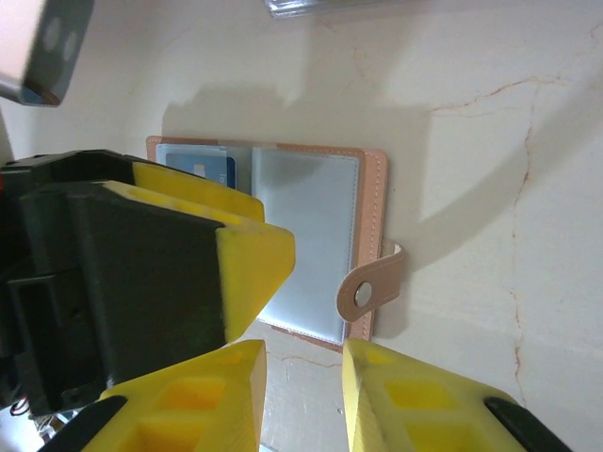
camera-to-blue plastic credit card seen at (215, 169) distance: 20.5 cm.
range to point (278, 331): 21.9 cm.
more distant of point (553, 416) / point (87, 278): Point (553, 416).
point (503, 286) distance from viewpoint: 15.0 cm.
